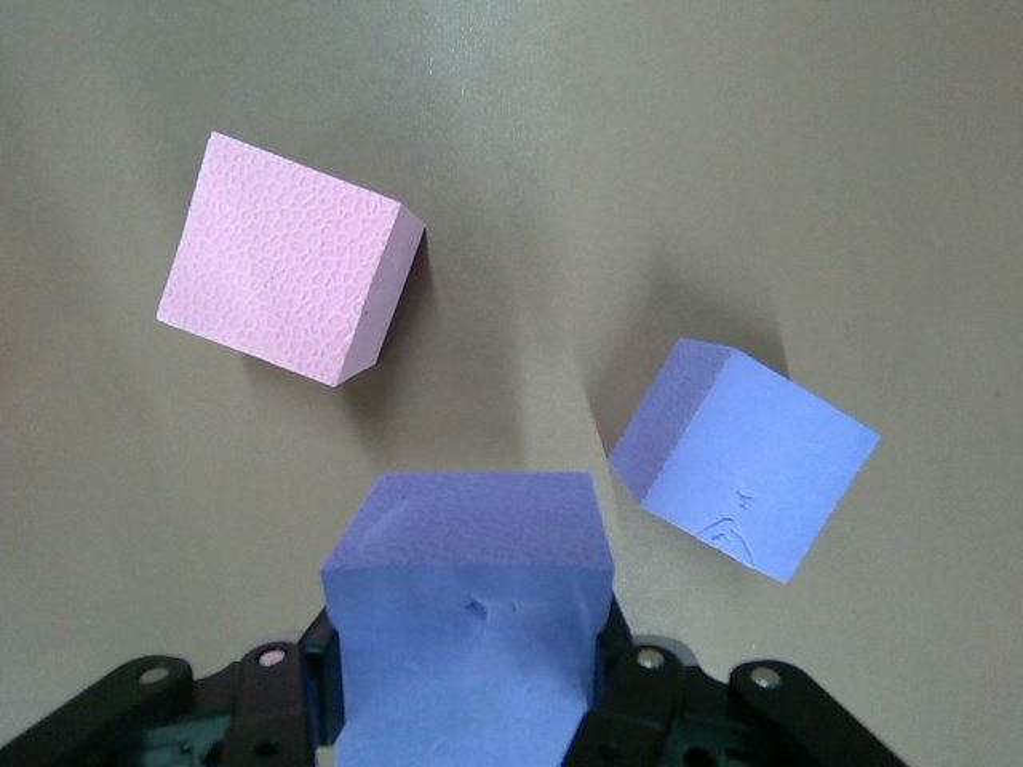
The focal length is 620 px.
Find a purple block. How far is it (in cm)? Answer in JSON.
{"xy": [729, 451], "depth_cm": 20.4}
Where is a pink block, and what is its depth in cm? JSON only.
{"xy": [293, 259], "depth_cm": 18.8}
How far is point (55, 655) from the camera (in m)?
0.271
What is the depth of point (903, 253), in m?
0.256
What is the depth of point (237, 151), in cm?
18.4
